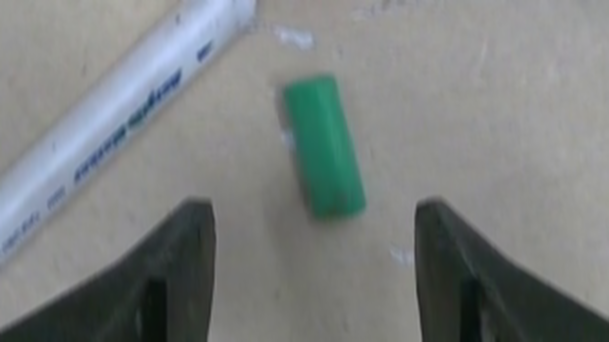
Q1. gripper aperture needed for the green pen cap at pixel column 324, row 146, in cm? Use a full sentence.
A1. The width of the green pen cap at pixel column 324, row 146 is 1.4 cm.

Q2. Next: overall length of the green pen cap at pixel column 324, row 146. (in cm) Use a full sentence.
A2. The real-world length of the green pen cap at pixel column 324, row 146 comes to approximately 3.2 cm.

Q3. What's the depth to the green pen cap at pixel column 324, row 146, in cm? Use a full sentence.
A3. The distance between the lens and the green pen cap at pixel column 324, row 146 is 17.4 cm.

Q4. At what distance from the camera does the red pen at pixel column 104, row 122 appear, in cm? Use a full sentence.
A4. From the viewpoint of this photo, the red pen at pixel column 104, row 122 is 16.3 cm away.

